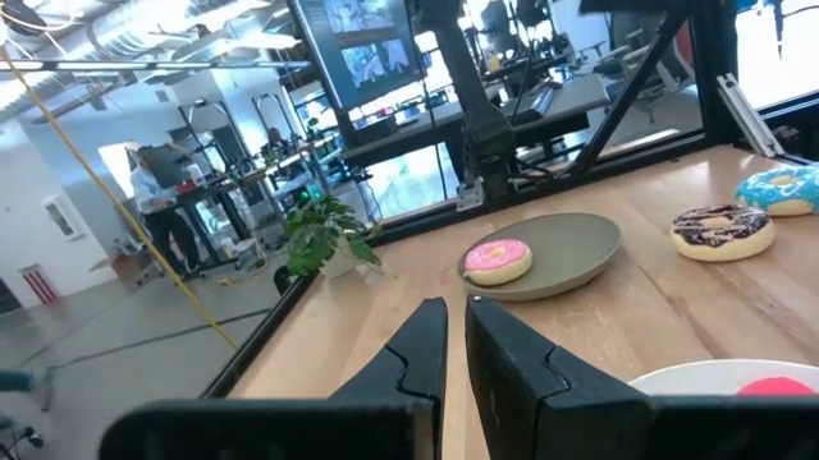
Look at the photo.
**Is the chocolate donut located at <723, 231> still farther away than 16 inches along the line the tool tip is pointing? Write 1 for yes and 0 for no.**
0

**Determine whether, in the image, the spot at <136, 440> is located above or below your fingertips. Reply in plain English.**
In the image, the spot at <136, 440> is below the fingertips.

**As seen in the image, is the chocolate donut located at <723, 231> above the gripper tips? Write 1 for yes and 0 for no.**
1.

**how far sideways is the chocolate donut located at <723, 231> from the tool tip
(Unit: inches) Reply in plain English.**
Maybe 11.1 inches to the right.

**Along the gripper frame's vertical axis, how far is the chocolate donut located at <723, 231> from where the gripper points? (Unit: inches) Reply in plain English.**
It's 2.9 inches down.

